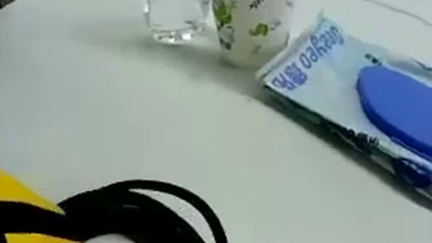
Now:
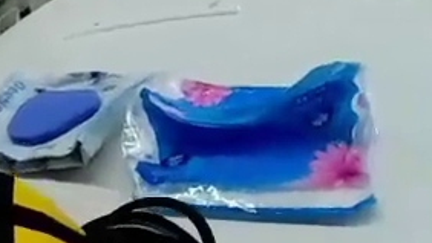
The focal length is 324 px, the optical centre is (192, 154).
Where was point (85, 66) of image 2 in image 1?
[405, 51]
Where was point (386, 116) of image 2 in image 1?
out of view
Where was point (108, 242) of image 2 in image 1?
moved
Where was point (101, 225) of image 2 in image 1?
moved
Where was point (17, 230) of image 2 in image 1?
moved
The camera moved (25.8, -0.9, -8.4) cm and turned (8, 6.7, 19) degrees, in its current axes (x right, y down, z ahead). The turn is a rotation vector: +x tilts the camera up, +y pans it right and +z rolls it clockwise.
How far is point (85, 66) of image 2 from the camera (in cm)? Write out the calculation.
Same point in image 1: (405, 51)
Lens distortion: too large to triangulate
Estimated depth ≈ 35.8 cm
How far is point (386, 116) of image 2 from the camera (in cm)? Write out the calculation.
Same point in image 1: out of view, so can't triangulate
Estimated depth ≈ 17.9 cm
